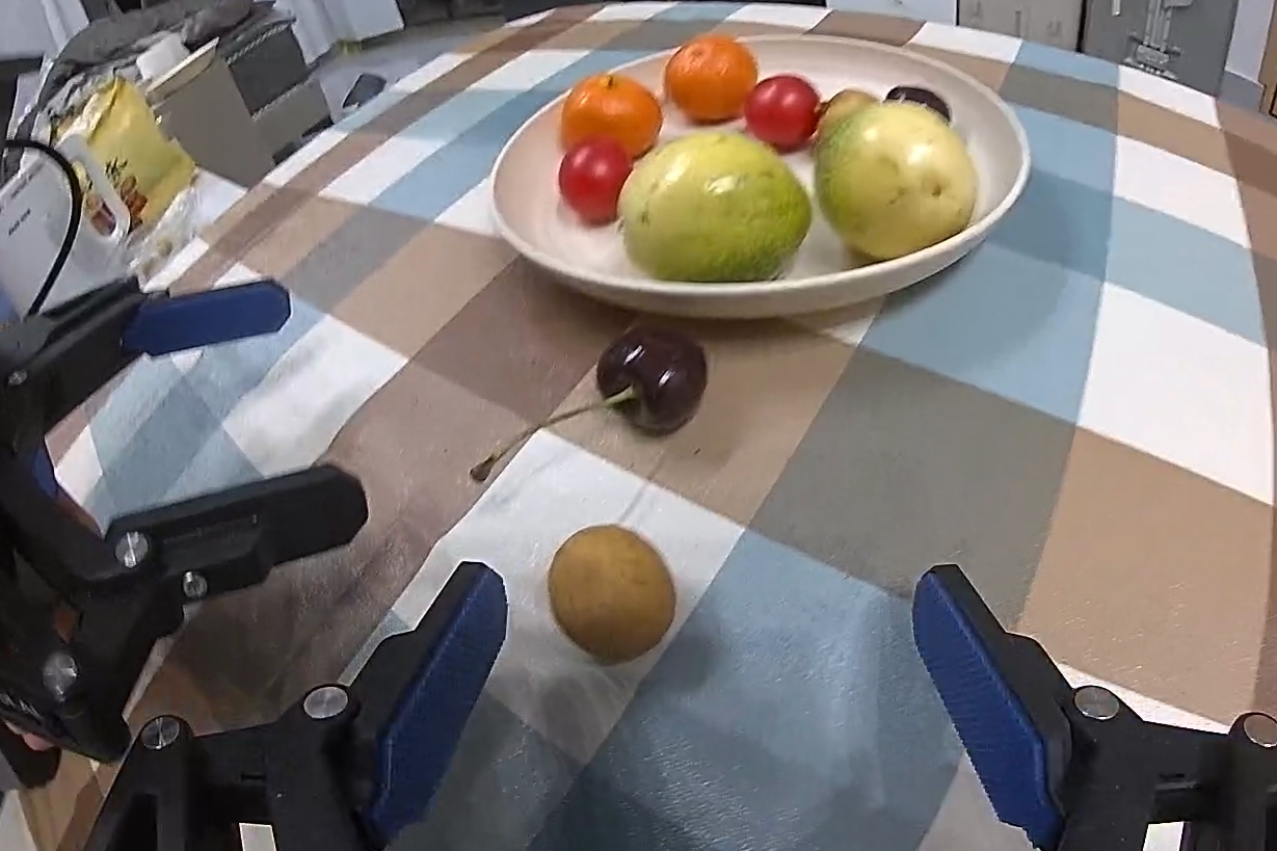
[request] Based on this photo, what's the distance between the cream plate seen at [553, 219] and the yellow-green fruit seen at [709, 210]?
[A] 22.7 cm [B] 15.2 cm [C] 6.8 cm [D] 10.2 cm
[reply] D
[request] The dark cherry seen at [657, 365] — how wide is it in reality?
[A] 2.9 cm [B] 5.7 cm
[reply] A
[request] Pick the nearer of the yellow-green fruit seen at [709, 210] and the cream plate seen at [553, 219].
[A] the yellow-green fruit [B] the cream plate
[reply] A
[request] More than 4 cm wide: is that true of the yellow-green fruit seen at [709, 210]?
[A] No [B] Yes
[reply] B
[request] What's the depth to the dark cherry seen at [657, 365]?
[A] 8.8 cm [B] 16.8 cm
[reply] B
